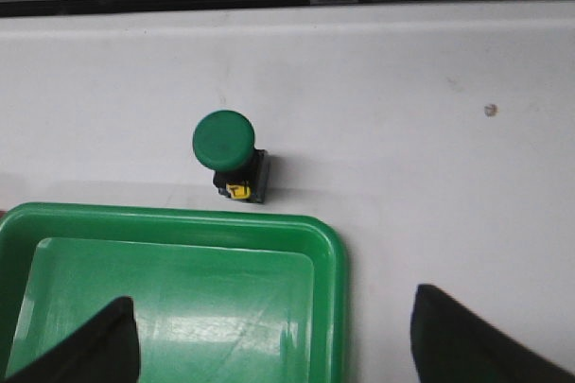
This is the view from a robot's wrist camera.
Going 10 centimetres along the direction the fingers point: short of the green tray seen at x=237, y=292 still? Reply YES or NO. YES
Going 30 centimetres along the direction the fingers point: short of the green button still? Reply YES or NO. NO
Do you need to move left to be aligned with the green button? Reply YES or NO. YES
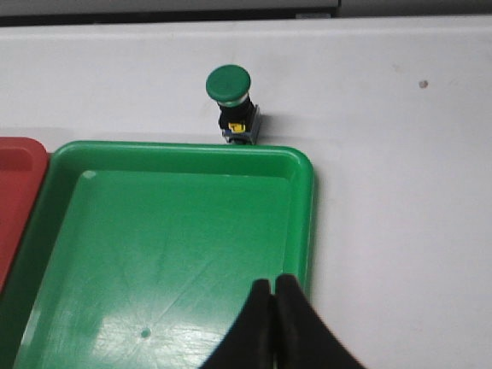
Going 50 centimetres along the direction the fingers point: short of the red tray seen at x=23, y=157 still? Reply YES or NO. NO
Going 10 centimetres along the direction the fingers point: short of the green tray seen at x=150, y=238 still? Reply YES or NO. YES
Do you need to move left to be aligned with the red tray seen at x=23, y=157? Reply YES or NO. YES
